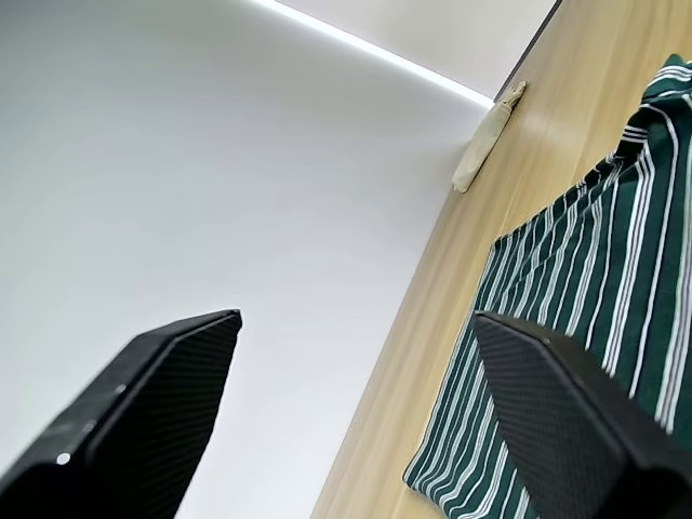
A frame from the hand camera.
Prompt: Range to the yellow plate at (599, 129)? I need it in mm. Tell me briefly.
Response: I can't answer that: there isn't a yellow plate in the photo.

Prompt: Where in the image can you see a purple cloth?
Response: I don't see a purple cloth.

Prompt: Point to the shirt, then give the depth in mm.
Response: (585, 269), 223 mm

